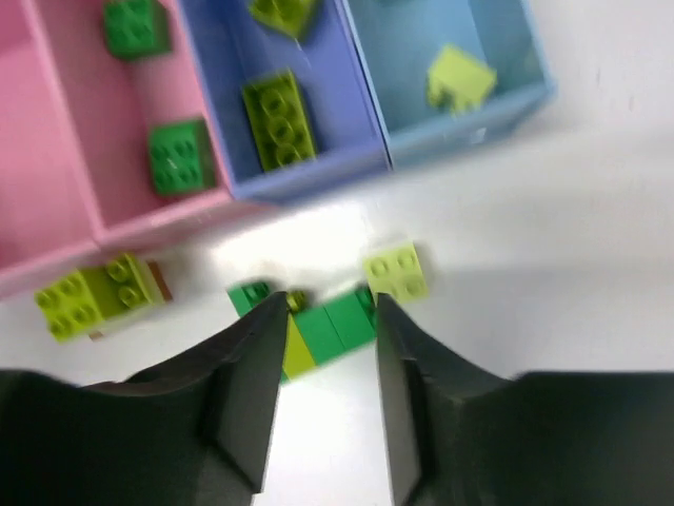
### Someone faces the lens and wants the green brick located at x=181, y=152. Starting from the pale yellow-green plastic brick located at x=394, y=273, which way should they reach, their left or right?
Right

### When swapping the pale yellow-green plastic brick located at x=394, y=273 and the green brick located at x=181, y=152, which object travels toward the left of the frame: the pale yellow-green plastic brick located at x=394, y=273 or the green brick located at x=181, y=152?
The pale yellow-green plastic brick

